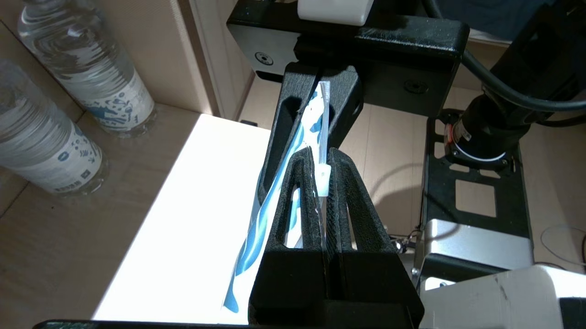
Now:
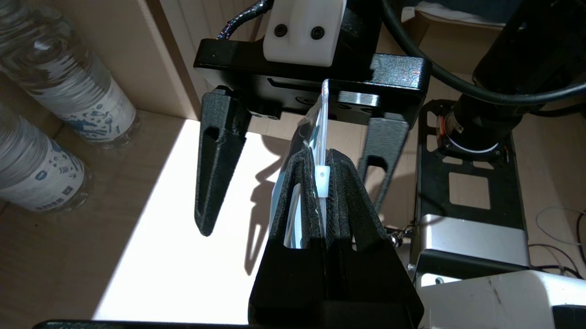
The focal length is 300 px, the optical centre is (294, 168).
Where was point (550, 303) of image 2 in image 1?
[557, 296]
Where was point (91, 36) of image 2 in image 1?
[118, 28]
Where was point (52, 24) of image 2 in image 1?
[86, 16]
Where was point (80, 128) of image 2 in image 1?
[101, 115]
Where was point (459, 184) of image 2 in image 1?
[465, 192]
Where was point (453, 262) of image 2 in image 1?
[457, 267]
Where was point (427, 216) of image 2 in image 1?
[433, 221]
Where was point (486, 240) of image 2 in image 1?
[491, 247]
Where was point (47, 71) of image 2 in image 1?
[77, 56]
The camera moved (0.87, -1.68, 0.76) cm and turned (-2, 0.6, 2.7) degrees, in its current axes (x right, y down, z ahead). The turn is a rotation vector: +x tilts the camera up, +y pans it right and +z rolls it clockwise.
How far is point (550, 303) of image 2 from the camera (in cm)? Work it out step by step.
Same point in image 1: (557, 296)
Lens distortion: small
Without the rotation = (557, 296) rotated by (2, -0.6, -2.7) degrees = (553, 271)
Disparity in y = 271 - 303 = -32 px
Pixels from centre = 271 - 168 = 103 px
Depth = (focal length * move down - pixels from centre * move ahead) / disparity = (300 * (-1.68) - 103 * 0.76) / (-32) = (-504 - 78.28) / (-32) = -582.28 / (-32) = 18.2 cm
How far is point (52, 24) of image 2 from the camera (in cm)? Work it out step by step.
Same point in image 1: (86, 16)
Lens distortion: small
Without the rotation = (86, 16) rotated by (2, -0.6, -2.7) degrees = (70, 12)
Disparity in x = 70 - 52 = 18 px
Pixels from centre = 70 - 294 = -224 px
Depth = (focal length * move right - pixels from centre * move ahead) / disparity = (300 * 0.87 - (-224) * 0.76) / 18 = (261 - (-170.24)) / 18 = 431.24 / 18 = 24.0 cm
